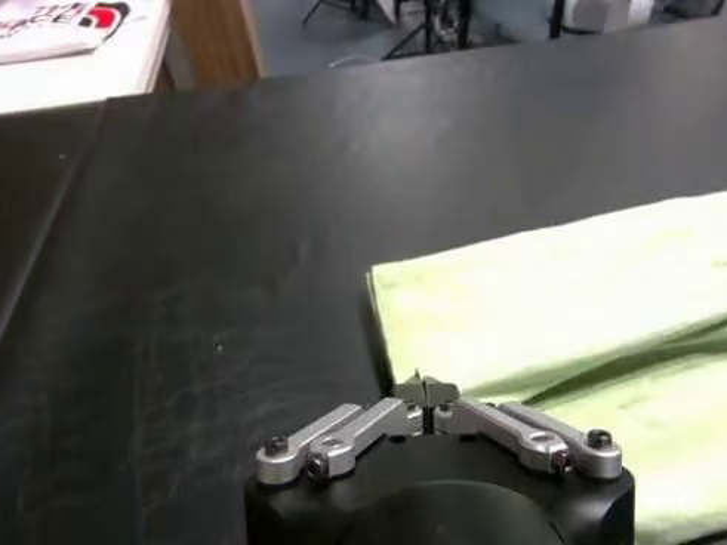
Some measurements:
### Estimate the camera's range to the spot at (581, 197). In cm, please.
Looks like 36.2 centimeters.

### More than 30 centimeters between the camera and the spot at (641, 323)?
no

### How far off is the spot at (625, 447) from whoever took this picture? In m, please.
The depth is 0.214 meters.

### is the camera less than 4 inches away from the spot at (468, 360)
no

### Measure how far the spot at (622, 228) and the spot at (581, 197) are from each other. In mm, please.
Close to 58 millimeters.

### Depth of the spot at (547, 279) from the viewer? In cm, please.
29.1 centimeters or so.

